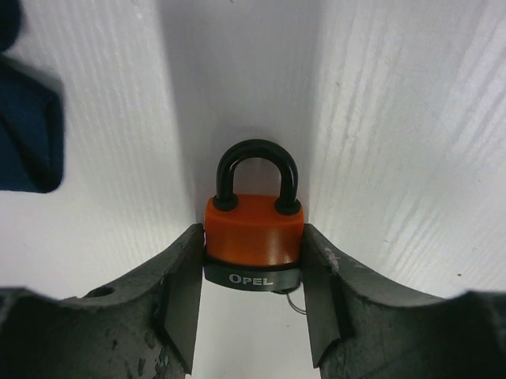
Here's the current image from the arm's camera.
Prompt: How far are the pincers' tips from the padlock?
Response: about 3.0 centimeters

